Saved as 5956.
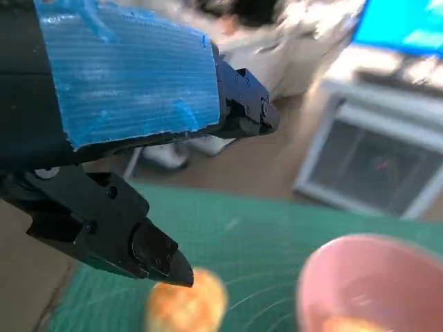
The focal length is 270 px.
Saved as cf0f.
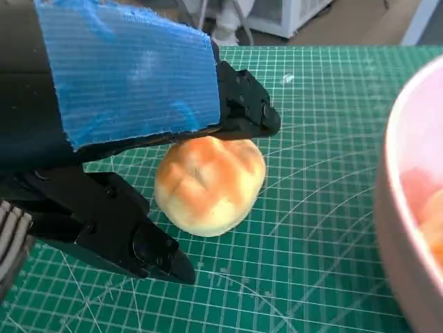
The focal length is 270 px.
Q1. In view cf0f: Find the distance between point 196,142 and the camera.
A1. About 0.168 metres.

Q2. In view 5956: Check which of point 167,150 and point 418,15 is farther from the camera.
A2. Point 167,150.

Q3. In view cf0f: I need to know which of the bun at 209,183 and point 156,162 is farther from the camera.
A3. Point 156,162.

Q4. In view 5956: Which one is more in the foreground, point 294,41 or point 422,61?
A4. Point 422,61.

